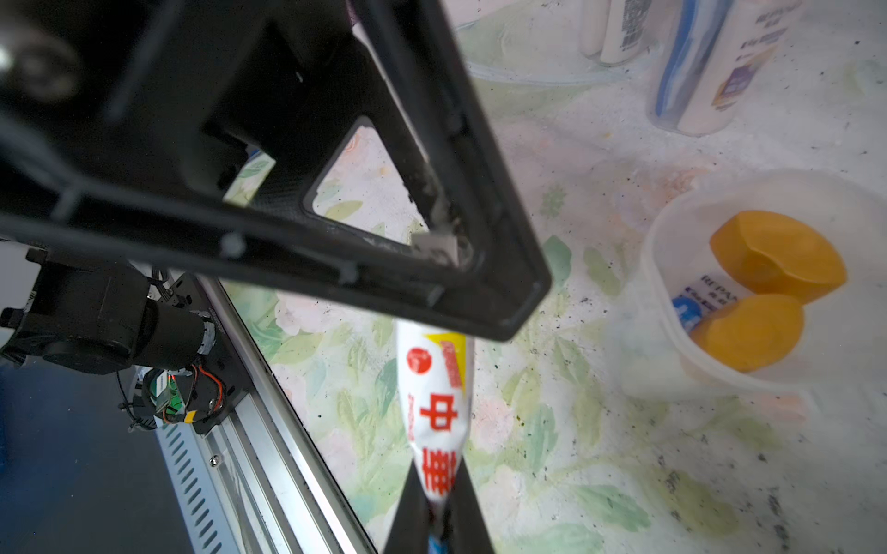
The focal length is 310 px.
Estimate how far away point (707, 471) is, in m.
0.201
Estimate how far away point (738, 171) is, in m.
0.254
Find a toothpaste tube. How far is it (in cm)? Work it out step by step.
Location: (435, 352)
Endpoints: (405, 427), (469, 427)
Span in pixels = 469 - 405 = 64 px
Real span ≈ 1.5 cm
Depth = focal length * real span / span in pixels = 310 * 1.5 / 64 = 7.3 cm
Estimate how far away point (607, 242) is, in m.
0.265
